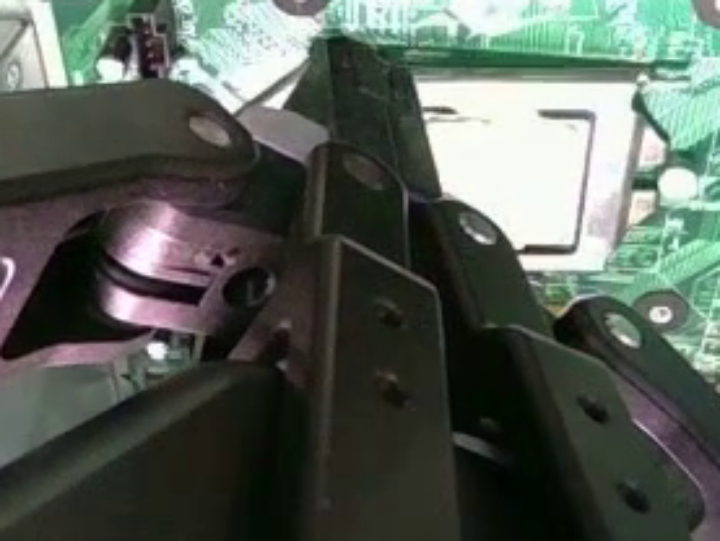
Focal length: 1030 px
- How much extra distance from the camera does point 716,35 have compared with point 544,459? Use millimetres. Digits only.
= 96
- distance from camera to point 411,412? Use millimetres. Digits only.
= 84
- Distance of point 292,110 from the lens? Use millimetres. Digits only.
= 152
- Identify the one closer to the camera: point 718,172 or point 541,370.
= point 541,370
